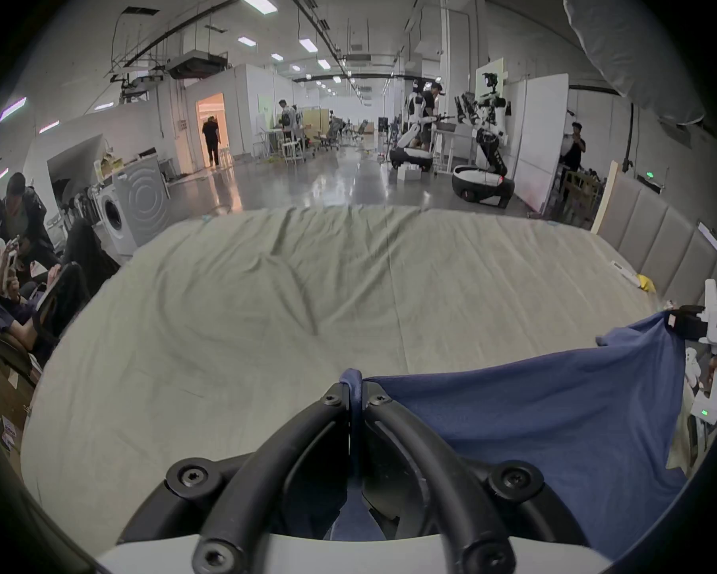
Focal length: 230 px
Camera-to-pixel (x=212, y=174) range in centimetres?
431.4 centimeters
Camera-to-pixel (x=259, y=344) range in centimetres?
29.8 centimeters
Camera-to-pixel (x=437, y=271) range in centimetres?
43.2 centimeters
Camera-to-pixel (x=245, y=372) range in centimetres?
26.3 centimeters
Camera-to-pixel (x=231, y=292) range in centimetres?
38.5 centimeters
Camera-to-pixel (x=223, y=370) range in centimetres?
26.1 centimeters
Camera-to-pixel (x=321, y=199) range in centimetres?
242.7 centimeters
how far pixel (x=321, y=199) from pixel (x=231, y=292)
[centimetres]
228.5 centimeters
